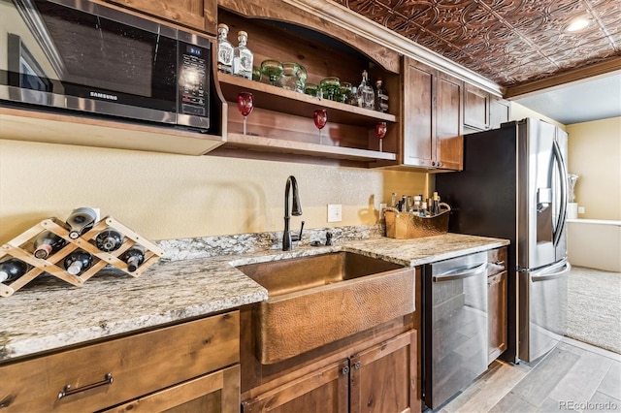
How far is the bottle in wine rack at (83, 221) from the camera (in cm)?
102.4
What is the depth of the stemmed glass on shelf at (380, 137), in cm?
183.6
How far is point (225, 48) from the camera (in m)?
1.308
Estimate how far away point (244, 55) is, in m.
1.398
